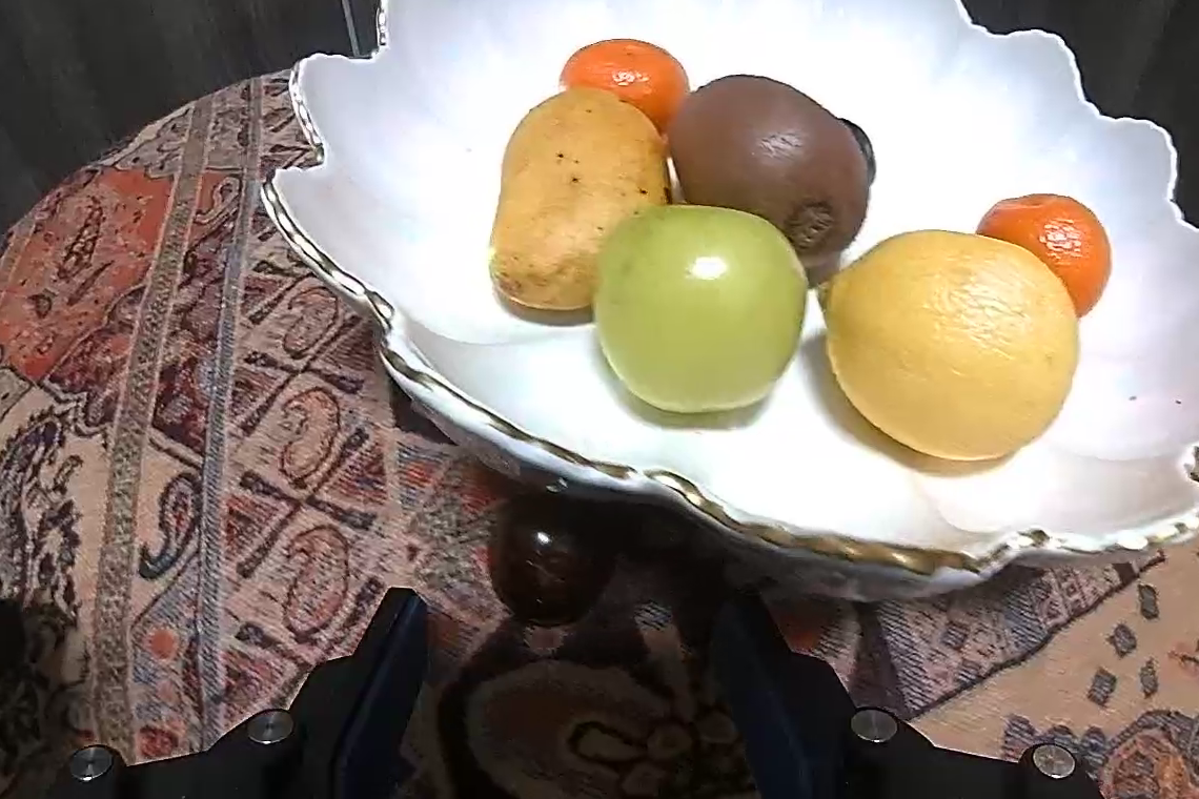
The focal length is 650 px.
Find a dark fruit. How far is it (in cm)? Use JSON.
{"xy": [550, 548], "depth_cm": 12.3}
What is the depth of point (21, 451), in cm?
15.7
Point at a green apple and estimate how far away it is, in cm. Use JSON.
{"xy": [696, 291], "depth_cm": 12.4}
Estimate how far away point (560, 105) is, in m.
0.170
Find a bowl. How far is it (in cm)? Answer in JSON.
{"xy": [971, 116], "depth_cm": 20.2}
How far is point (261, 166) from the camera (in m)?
0.233
